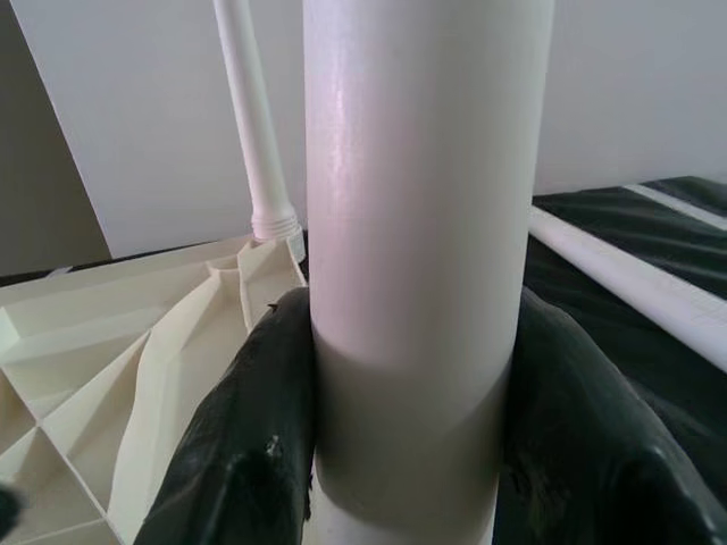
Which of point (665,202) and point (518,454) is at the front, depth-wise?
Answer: Point (518,454).
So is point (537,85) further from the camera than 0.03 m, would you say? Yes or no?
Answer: Yes.
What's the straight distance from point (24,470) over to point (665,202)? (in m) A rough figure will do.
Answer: 0.61 m.
